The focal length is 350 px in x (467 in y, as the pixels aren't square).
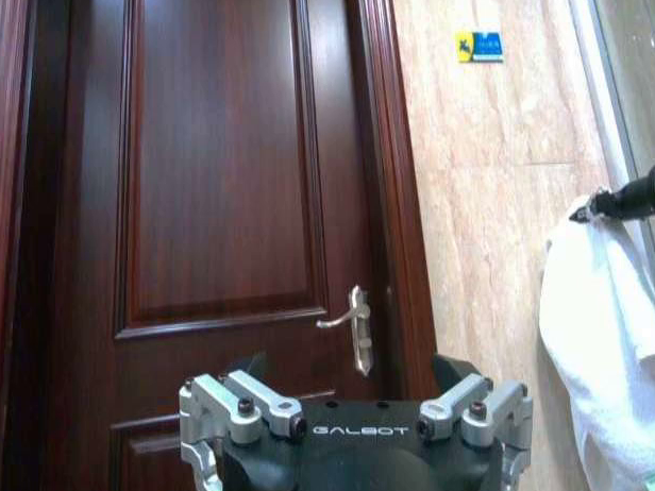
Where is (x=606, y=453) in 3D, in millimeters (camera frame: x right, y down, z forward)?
(465, 260, 559)

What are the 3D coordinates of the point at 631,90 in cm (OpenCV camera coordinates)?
(75.6, -28.8, 83.6)

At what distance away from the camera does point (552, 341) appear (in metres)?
0.642

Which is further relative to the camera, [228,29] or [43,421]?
[228,29]

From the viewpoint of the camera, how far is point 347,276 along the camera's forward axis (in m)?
0.788

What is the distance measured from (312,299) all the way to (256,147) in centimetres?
30.5

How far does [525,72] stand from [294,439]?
0.958m

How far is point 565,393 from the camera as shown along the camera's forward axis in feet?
2.288

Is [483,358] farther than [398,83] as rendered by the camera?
No

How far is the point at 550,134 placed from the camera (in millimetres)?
817

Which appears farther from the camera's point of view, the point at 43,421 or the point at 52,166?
the point at 52,166

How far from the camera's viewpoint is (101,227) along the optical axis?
29.42 inches

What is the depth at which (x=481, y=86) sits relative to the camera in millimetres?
821

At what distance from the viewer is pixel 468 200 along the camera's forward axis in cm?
75.7

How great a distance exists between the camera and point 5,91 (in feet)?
2.194

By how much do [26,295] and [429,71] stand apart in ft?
2.947

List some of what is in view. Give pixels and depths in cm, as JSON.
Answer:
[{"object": "towel", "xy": [608, 349], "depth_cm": 56.7}]

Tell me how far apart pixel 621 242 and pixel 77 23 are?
1209mm
